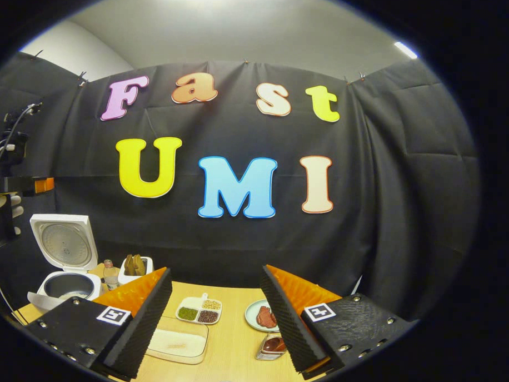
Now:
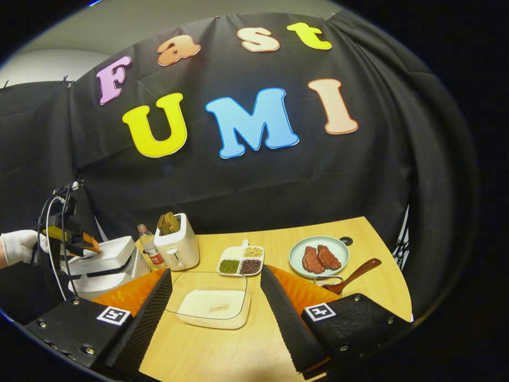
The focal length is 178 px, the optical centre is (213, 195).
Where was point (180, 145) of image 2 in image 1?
[163, 192]
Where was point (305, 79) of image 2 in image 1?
[299, 153]
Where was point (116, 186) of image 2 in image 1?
[87, 210]
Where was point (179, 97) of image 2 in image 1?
[177, 143]
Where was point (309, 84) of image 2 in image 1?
[302, 159]
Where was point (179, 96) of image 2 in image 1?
[178, 142]
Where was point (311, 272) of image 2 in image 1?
[264, 326]
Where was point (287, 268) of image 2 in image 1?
[240, 325]
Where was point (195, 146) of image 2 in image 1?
[177, 196]
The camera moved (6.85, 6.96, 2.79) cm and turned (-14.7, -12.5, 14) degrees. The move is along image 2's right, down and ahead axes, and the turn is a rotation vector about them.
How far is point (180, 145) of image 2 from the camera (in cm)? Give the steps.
In image 1: (163, 192)
Lens distortion: too large to triangulate
Depth ≈ 74.4 cm
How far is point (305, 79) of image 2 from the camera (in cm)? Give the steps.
In image 1: (299, 153)
Lens distortion: too large to triangulate
Depth ≈ 52.7 cm
